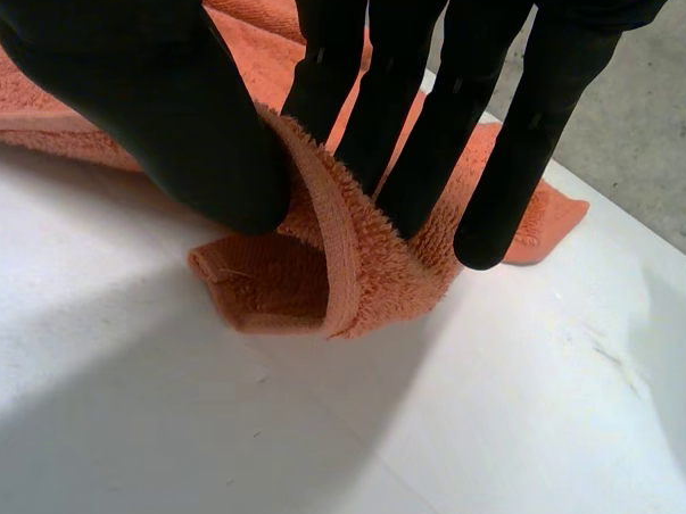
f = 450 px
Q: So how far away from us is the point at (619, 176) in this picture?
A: about 0.544 m
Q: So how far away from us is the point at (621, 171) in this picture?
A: about 0.541 m
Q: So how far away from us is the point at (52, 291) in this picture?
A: about 0.120 m
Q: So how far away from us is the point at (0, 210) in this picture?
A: about 0.131 m
